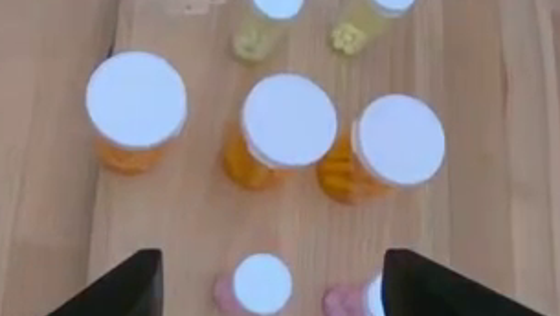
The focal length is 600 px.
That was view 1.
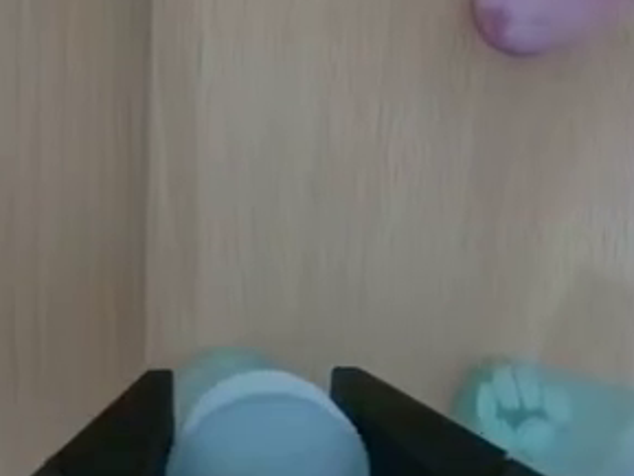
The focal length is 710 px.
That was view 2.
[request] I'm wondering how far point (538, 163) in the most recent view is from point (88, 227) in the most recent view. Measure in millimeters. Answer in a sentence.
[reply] Point (88, 227) in the most recent view and point (538, 163) in the most recent view are 108 millimetres apart.
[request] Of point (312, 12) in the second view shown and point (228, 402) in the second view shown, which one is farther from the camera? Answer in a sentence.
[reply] Between point (228, 402) in the second view shown and point (312, 12) in the second view shown, the one lying at greater depth is point (312, 12) in the second view shown.
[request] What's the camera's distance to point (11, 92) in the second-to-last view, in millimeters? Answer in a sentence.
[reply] Point (11, 92) in the second-to-last view appears at a camera distance of 355 millimetres.
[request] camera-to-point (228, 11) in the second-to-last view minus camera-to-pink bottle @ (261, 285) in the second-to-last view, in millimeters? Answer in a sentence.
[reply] Measured from the camera, point (228, 11) in the second-to-last view sits behind the pink bottle @ (261, 285) in the second-to-last view by 106 millimetres.
